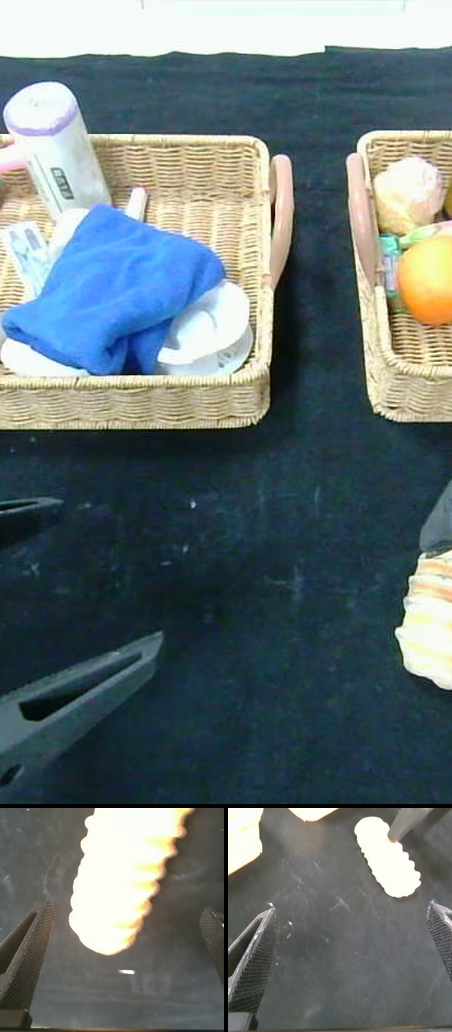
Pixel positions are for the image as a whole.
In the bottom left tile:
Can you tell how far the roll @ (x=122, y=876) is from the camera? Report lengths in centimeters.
about 14.2 centimeters
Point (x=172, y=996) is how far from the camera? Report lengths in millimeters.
about 268 millimeters
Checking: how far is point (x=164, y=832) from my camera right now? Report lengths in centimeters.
about 12.3 centimeters
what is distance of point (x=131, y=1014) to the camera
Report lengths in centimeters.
about 31.2 centimeters
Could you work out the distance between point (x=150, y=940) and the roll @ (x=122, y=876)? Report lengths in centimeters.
about 9.3 centimeters
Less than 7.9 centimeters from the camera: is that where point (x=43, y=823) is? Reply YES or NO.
NO
